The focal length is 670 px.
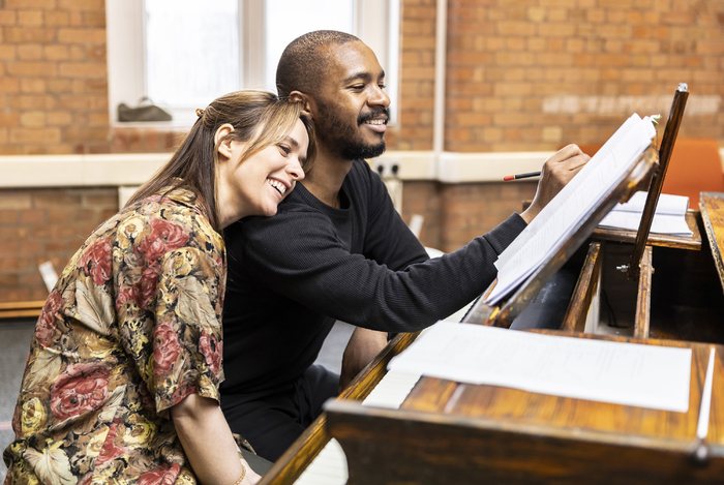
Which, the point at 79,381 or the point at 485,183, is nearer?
the point at 79,381

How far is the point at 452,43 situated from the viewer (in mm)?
3789

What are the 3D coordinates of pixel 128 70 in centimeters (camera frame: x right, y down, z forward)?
(-126, -92, 363)

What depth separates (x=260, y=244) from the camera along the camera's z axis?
1.28 meters

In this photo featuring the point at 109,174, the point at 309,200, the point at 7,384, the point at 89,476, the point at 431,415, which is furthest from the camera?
the point at 109,174

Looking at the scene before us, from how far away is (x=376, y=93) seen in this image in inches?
59.4

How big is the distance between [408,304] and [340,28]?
308 centimetres

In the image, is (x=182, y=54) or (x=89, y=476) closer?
(x=89, y=476)

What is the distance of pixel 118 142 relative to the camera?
3.49 m

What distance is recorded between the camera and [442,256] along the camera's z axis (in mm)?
1280

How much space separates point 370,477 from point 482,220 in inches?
136

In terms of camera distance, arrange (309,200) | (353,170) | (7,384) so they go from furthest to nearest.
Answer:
(7,384), (353,170), (309,200)

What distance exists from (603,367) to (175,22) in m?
3.51

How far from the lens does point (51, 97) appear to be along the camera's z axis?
3348mm

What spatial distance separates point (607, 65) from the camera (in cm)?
397

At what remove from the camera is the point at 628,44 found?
3967 mm

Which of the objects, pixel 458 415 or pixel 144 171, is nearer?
pixel 458 415

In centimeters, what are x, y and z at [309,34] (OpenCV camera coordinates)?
(-12, -48, 154)

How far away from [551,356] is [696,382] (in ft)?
0.48

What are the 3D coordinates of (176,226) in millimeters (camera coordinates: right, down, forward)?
(-298, -25, 1082)

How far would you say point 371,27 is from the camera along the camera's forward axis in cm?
395

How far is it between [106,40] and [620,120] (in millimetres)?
2916

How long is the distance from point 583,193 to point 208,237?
0.59m
